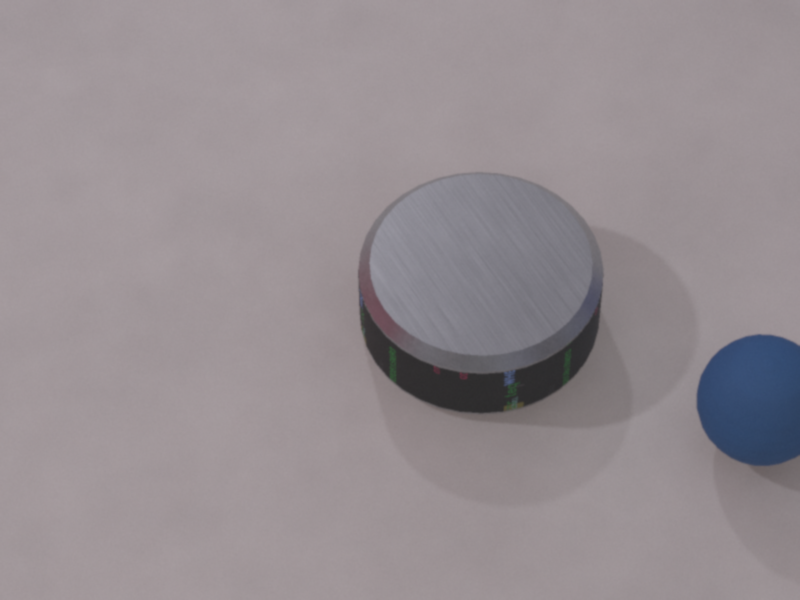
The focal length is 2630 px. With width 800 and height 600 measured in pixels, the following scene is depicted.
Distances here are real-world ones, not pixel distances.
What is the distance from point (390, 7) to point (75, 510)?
9.79 inches

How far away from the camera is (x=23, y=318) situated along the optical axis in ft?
3.085

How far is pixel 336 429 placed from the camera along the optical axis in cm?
91.3

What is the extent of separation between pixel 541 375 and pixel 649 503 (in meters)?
0.057

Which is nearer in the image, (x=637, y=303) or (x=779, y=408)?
(x=779, y=408)

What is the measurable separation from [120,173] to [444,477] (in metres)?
0.177

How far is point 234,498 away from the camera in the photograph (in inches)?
35.33

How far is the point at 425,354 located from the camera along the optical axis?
35.09 inches

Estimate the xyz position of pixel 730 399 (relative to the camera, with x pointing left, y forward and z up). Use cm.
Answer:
(-11.0, 87.4, -3.3)

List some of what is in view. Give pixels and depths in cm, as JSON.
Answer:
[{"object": "ball", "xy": [753, 400], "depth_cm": 87.0}]

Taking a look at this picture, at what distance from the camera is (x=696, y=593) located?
2.871 ft

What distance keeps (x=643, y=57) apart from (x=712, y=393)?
17.8 cm

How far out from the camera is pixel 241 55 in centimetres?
100.9

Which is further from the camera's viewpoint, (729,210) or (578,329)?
(729,210)

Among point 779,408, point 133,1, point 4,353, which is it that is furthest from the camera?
point 133,1

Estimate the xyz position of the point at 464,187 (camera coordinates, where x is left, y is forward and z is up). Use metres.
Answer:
(-0.023, 0.928, 0.040)

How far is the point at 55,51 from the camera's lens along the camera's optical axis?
1.011m

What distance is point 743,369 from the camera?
34.43 inches
